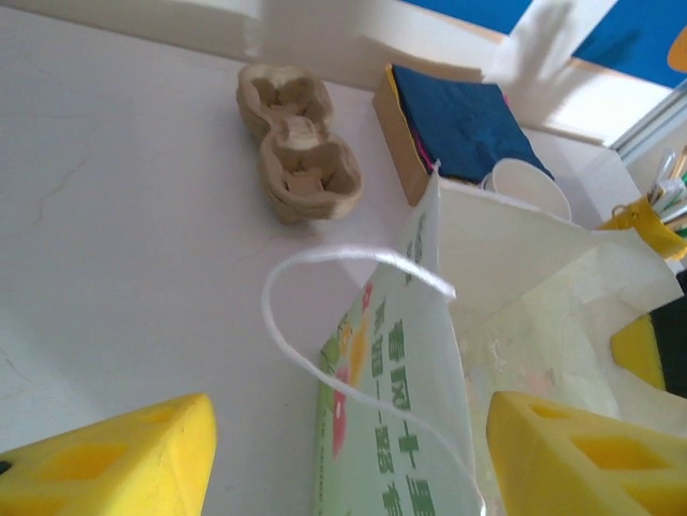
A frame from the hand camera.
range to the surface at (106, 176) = 43.4 cm
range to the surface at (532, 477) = 7.3 cm
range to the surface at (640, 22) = 64.6 cm
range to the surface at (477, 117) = 60.0 cm
